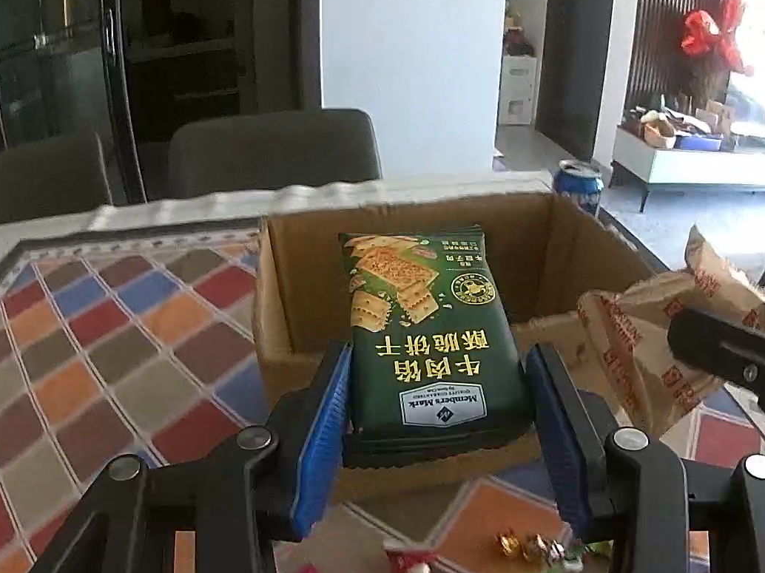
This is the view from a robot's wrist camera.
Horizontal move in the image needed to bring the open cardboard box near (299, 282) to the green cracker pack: right.
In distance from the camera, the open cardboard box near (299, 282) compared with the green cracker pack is farther.
